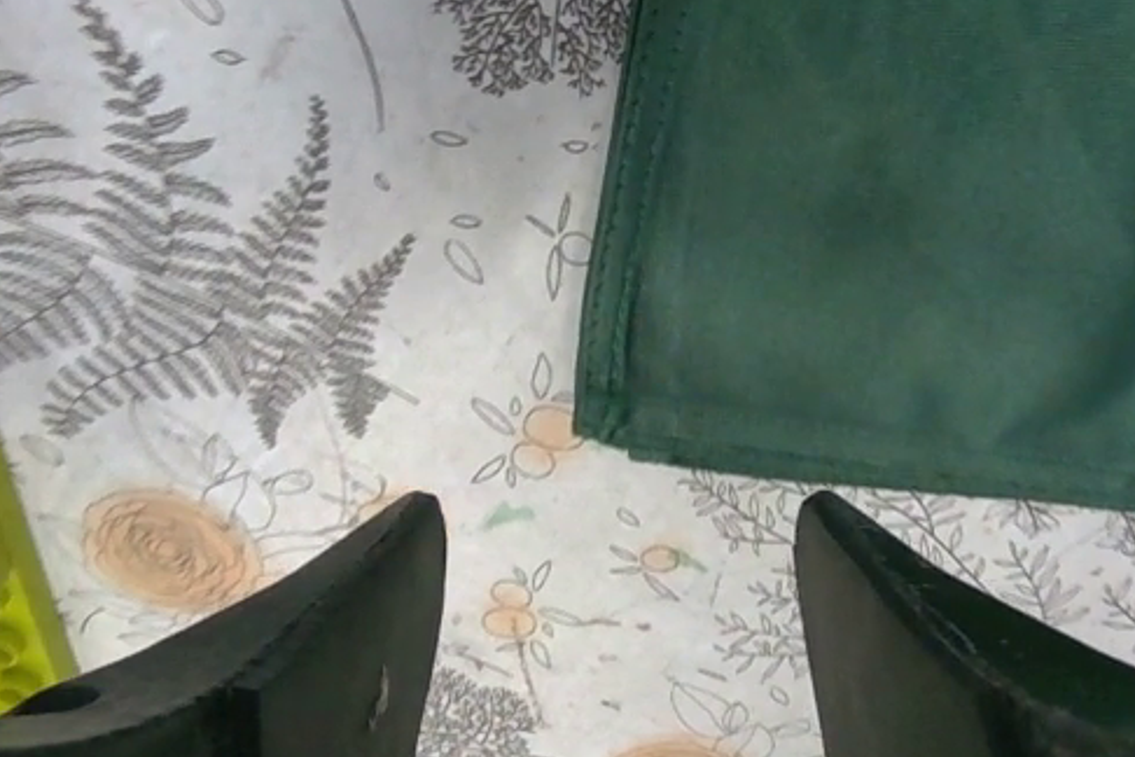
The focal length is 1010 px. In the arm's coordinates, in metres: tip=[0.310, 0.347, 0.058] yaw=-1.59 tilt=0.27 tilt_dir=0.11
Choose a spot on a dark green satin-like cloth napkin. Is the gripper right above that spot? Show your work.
Dark green satin-like cloth napkin: pixel (1105, 199)
Going straight down, the gripper lands at: (630, 334)
Gap right in the image ≈ 0.080 m
Gap up in the image ≈ 0.030 m
Image right, in the arm's axes = (cos(yaw), sin(yaw)) = (cos(-1.59), sin(-1.59)) = (-0.019, -1.000)
Image up, in the arm's axes = (-sin(yaw), cos(yaw)) = (1.000, -0.019)
Move = gap right * image right + gap up * image up = 0.080 * (-0.019, -1.000) + 0.030 * (1.000, -0.019) = (0.028, -0.081) m
New position = tip + move = (0.310, 0.347) + (0.028, -0.081) = (0.338, 0.266) m
Length of the move = sqrt(0.028^2 + (-0.081)^2) = 0.086 m
Lined up (within 0.02 m)? 0.086 >= 0.02, so no
